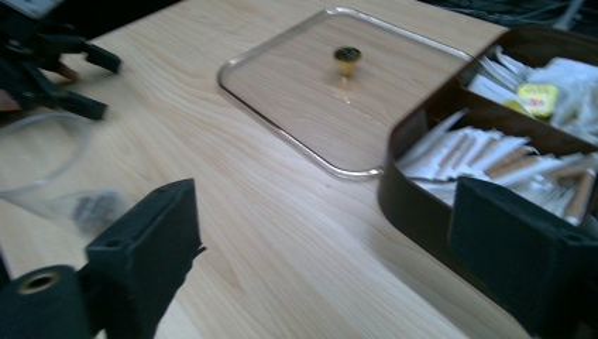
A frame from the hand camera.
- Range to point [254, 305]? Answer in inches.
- About 8.6 in from the camera.
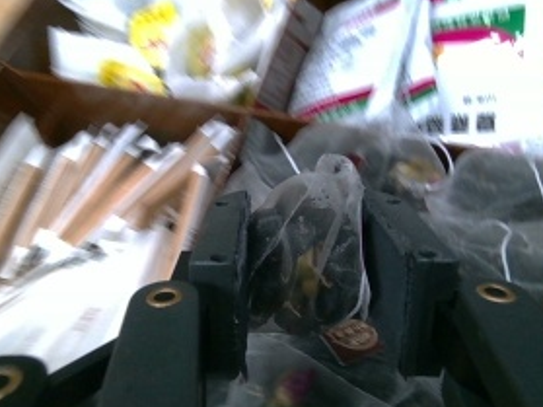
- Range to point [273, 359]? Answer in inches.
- About 5.0 in from the camera.
